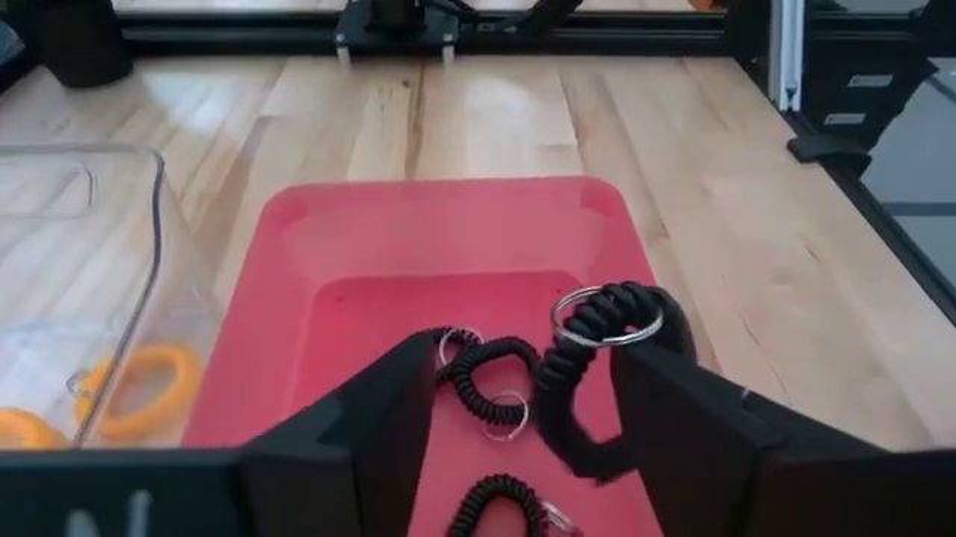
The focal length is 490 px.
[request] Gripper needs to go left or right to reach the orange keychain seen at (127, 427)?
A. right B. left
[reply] B.
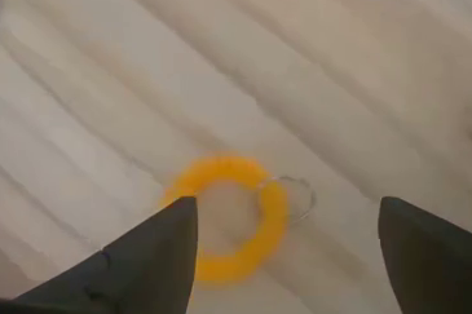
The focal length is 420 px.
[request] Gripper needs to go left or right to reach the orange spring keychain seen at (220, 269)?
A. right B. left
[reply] B.
